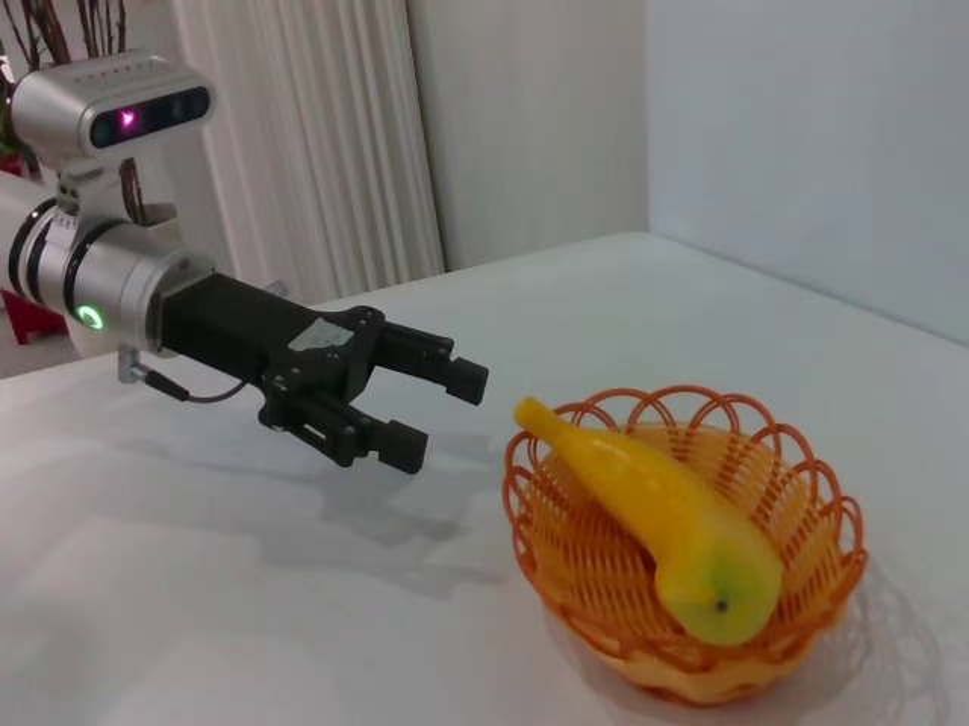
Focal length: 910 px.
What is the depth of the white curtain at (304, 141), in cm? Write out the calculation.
Real size ≈ 35.1 cm
Opposite edges: (208, 156), (420, 125)
Size in pixels = sqrt((420 - 208)^2 + (156 - 125)^2) = 214 px
Distance = focal length * real size / size in pixels = 910 * 35.1 / 214 = 149.3 cm
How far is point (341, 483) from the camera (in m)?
0.483
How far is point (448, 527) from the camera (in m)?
0.432
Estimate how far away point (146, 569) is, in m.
0.430
